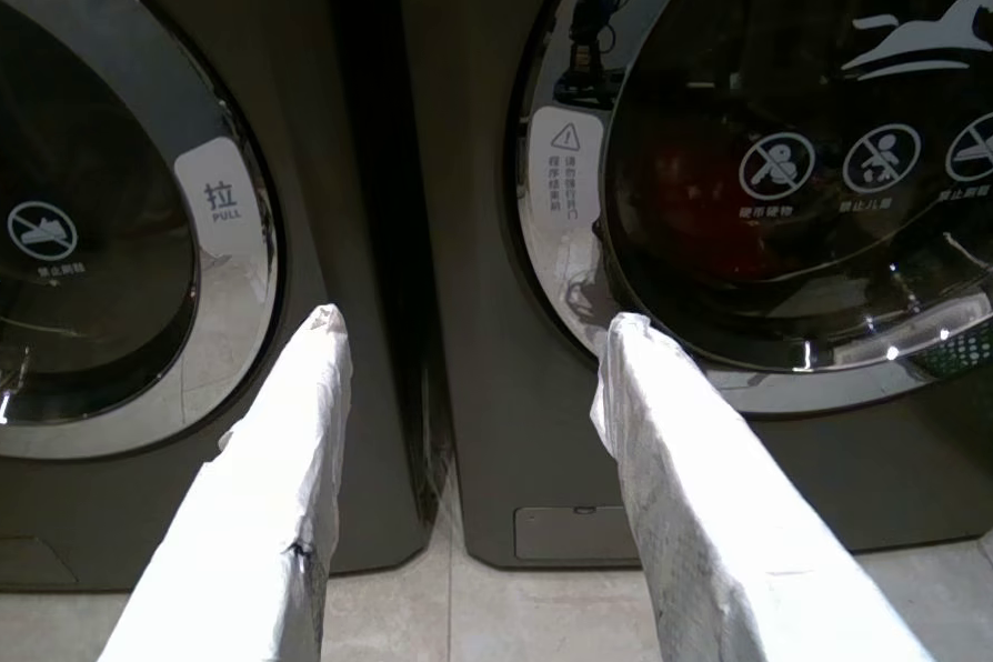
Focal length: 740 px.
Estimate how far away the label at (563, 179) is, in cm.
58.7
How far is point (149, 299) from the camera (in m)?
0.673
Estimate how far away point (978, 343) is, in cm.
66.8
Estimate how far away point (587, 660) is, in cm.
88.3
